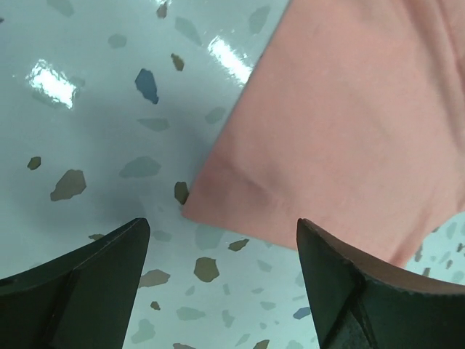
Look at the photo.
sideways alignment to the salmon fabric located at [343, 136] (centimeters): 7.2 right
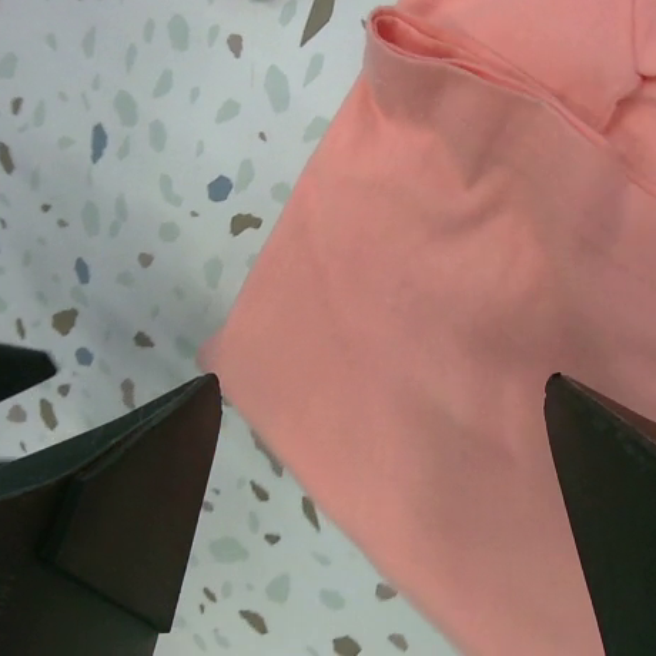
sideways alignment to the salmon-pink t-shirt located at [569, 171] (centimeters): 6.6 right
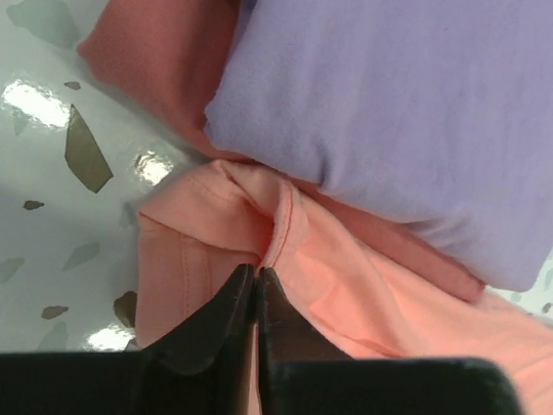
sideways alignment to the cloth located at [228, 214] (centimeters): 1.2 left
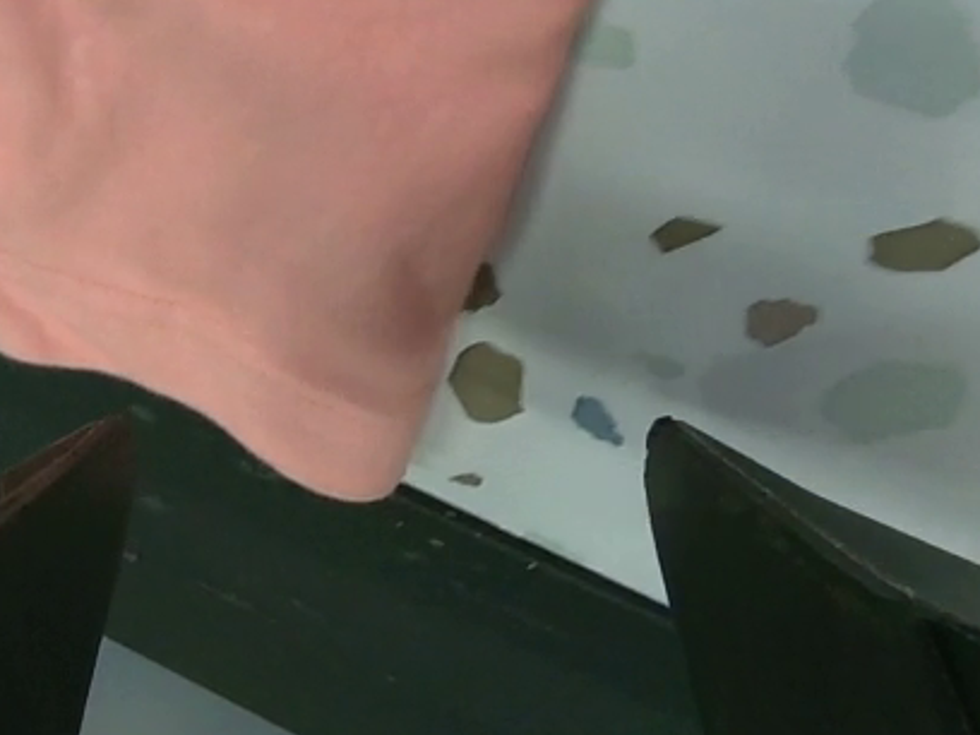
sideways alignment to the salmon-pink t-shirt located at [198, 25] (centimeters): 2.9 left
